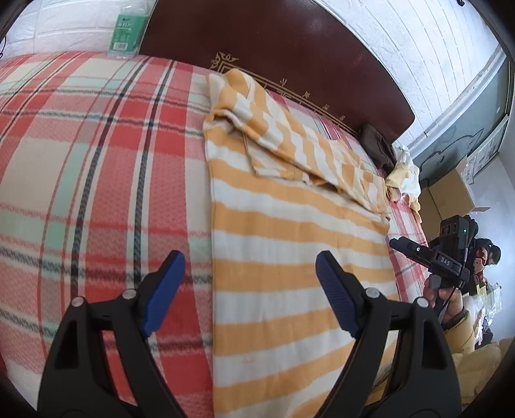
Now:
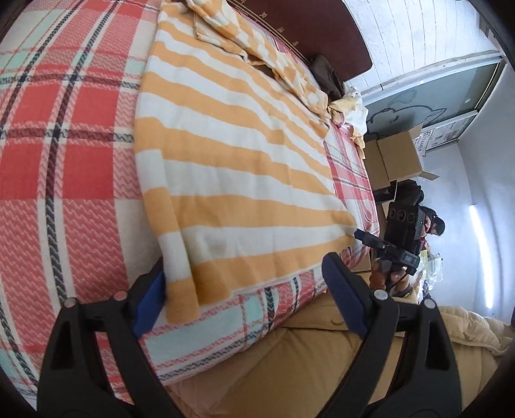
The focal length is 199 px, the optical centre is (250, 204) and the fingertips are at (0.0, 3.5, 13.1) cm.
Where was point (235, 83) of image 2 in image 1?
[303, 230]
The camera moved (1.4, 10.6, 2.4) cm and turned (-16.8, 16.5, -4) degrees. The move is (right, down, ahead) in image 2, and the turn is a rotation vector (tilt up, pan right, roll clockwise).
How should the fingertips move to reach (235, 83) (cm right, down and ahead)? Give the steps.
Match in image 1: (303, 230)
Lens distortion: too large to triangulate
Depth ≈ 20.0 cm
Right of the camera ≈ -1.8 cm
Down from the camera ≈ -14.0 cm
From the fingertips = (right, down, depth) - fingertips = (-1.8, -14.0, 20.0) - (0.0, 3.5, 13.1) = (-1.8, -17.5, 6.9) cm
Is that point where the fingertips would close? no
